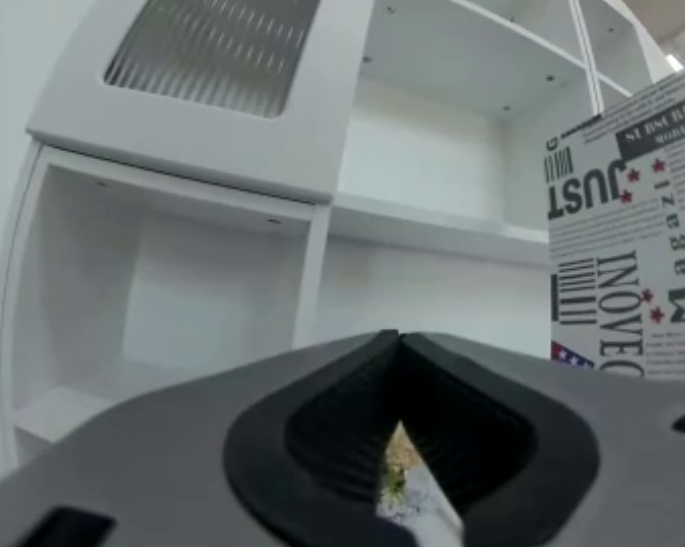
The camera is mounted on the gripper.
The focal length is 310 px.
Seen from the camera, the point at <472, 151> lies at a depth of 0.552m.
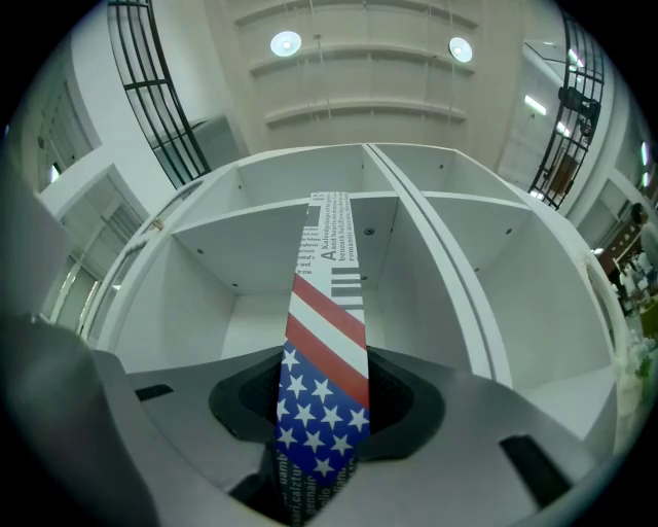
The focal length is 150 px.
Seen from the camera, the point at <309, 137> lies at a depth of 3.346m.
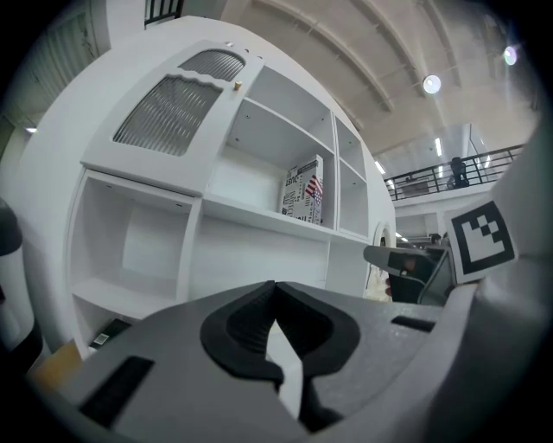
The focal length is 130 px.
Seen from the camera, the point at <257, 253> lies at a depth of 0.516m.
